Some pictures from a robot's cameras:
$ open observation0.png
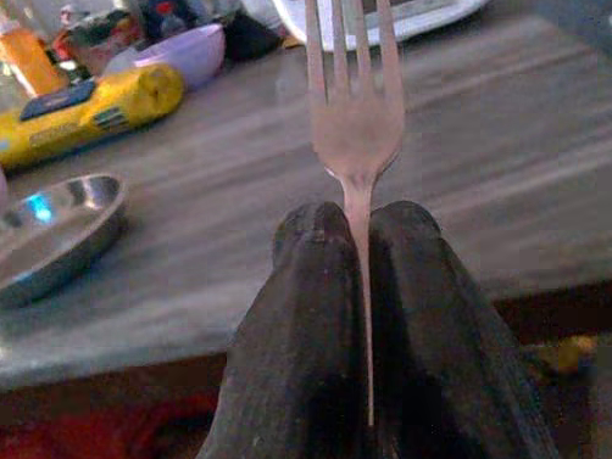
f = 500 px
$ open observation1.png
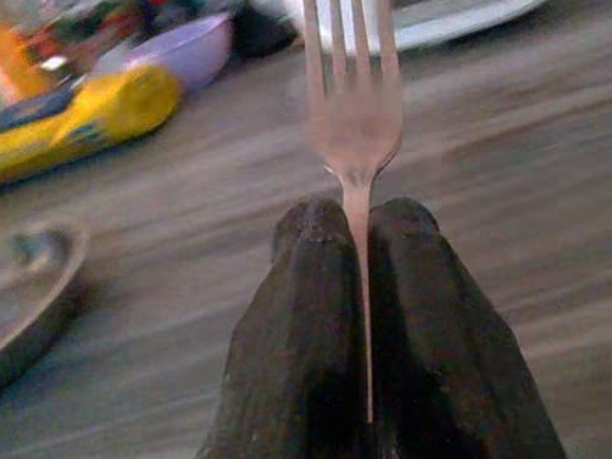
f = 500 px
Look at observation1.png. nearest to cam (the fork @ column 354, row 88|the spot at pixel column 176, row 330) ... fork @ column 354, row 88
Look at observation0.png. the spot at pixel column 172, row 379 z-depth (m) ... 0.27
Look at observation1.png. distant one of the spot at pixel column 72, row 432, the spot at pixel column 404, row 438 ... spot at pixel column 72, row 432
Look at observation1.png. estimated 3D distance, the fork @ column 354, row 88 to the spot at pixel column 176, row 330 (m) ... 0.17
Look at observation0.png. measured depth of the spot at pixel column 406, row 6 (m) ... 0.51
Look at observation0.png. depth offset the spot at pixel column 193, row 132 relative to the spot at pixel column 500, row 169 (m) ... 0.26
